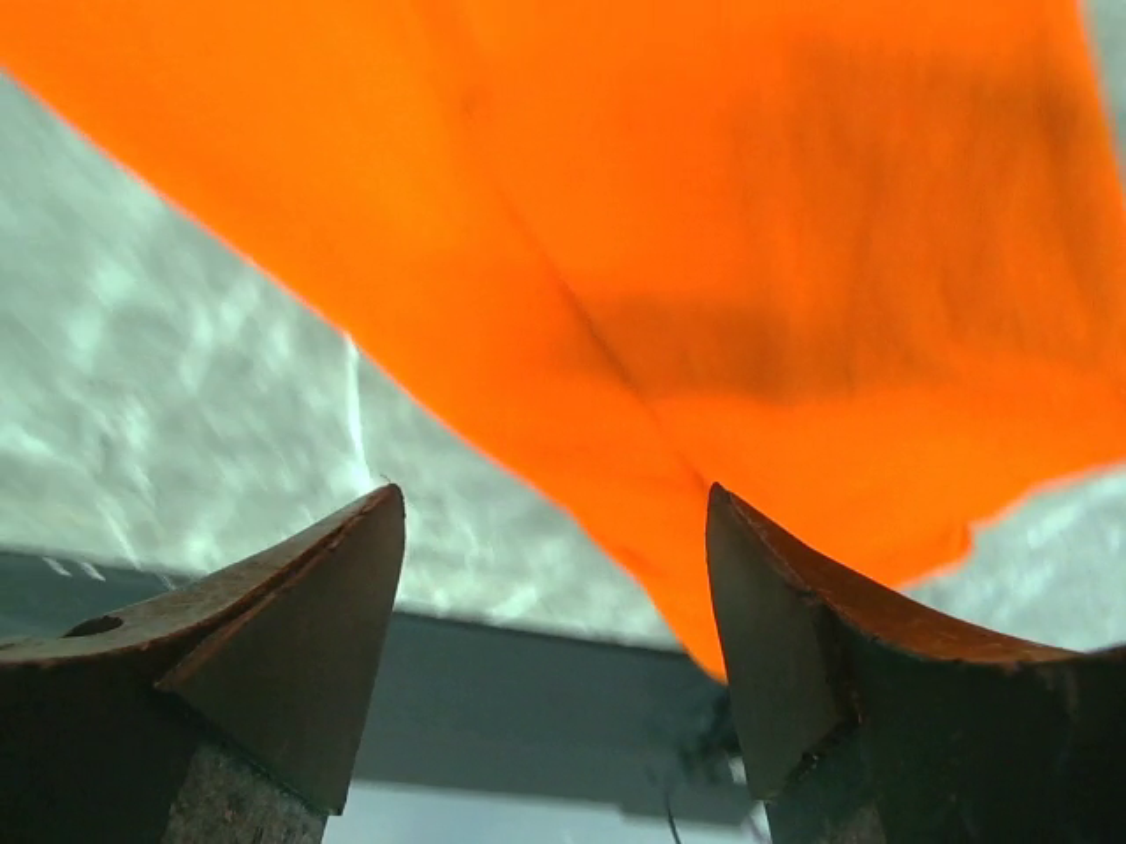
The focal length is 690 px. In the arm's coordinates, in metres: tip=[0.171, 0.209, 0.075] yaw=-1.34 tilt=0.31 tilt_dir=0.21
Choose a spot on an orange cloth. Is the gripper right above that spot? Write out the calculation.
Orange cloth: at (780, 250)
Going straight down, the gripper lands at: (558, 370)
Gap right in the image ≈ 0.059 m
Gap up in the image ≈ 0.036 m
Image right, in the arm's axes = (cos(yaw), sin(yaw)) = (cos(-1.34), sin(-1.34)) = (0.229, -0.973)
Image up, in the arm's axes = (-sin(yaw), cos(yaw)) = (0.973, 0.229)
Move = gap right × image right + gap up × image up = 0.059 × (0.229, -0.973) + 0.036 × (0.973, 0.229) = (0.049, -0.049) m
New position = tip + move = (0.171, 0.209) + (0.049, -0.049) = (0.220, 0.160) m
Distance to move = √(0.049² + (-0.049)²) = 0.069 m
Lined up (within 0.02 m)? 0.069 ≥ 0.02, so no
